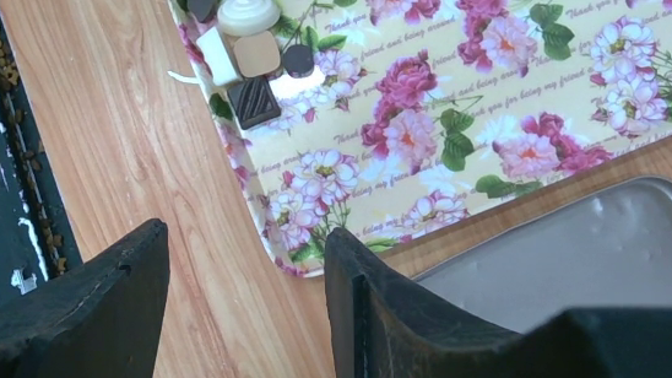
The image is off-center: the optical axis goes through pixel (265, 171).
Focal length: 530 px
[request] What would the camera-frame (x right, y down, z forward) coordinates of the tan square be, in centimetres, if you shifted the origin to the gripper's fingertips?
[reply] (0.1, -8.8, 17.6)
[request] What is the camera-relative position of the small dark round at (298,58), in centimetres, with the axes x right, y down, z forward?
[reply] (2.0, -6.9, 32.3)
